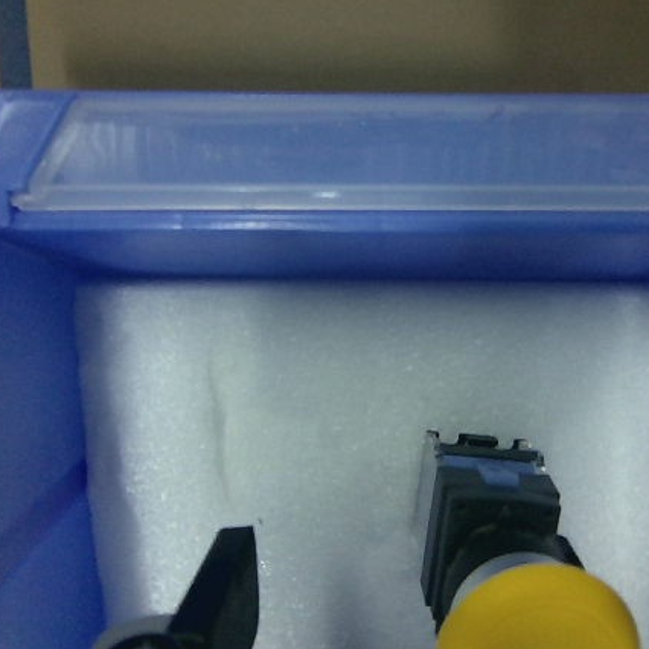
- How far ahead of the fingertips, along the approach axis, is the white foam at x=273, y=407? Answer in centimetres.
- Roughly 4.2 cm ahead of the tips.
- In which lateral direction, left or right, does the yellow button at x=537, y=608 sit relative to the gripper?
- It's right for the yellow button at x=537, y=608.
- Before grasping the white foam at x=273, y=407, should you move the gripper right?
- no
